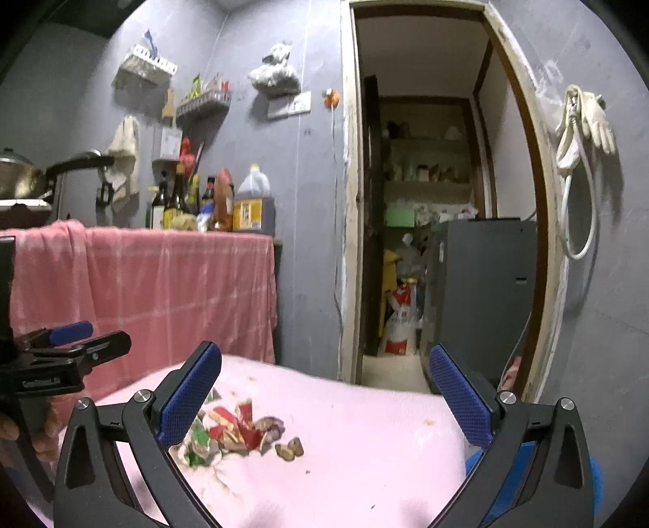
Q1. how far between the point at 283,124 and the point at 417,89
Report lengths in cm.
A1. 162.9 centimetres

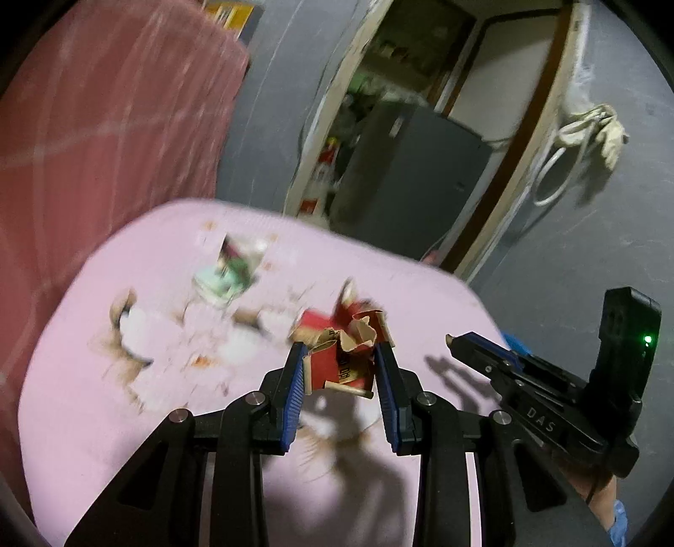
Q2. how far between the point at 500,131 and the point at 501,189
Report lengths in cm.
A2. 51.9 centimetres

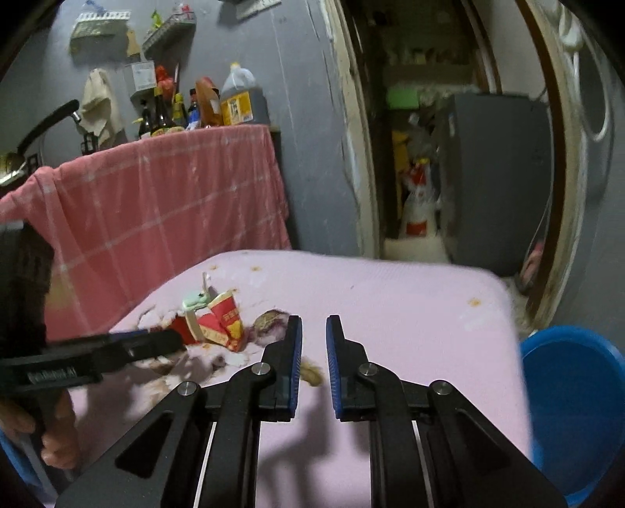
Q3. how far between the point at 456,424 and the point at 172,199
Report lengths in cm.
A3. 45.1 centimetres

